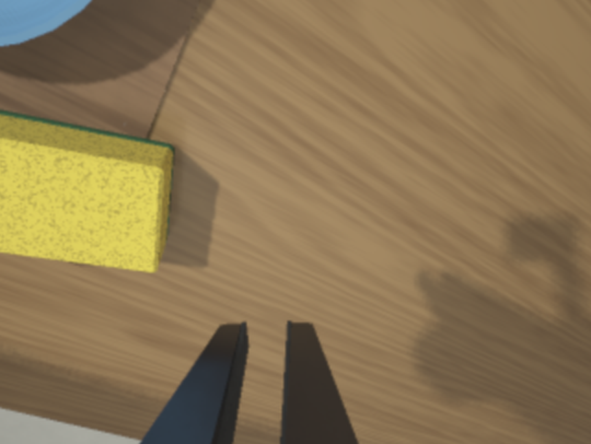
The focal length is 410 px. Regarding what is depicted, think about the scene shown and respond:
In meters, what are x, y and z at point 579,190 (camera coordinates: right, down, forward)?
(0.195, -0.020, 0.282)

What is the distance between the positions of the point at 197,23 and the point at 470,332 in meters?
0.307

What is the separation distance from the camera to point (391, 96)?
9.48 inches

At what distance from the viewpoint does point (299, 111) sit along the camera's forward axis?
24.1 cm

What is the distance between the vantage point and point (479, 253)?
303 mm

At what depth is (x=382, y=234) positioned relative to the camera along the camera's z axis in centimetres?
28.8

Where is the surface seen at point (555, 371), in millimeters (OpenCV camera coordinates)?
(253, 146, 383)

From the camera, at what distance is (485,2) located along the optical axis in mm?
220

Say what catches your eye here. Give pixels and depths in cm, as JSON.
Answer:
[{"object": "sponge", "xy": [54, 188], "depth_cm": 21.2}]

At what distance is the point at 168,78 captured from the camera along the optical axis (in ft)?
0.740

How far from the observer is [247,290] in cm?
30.4

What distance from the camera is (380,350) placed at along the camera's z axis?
34.9cm
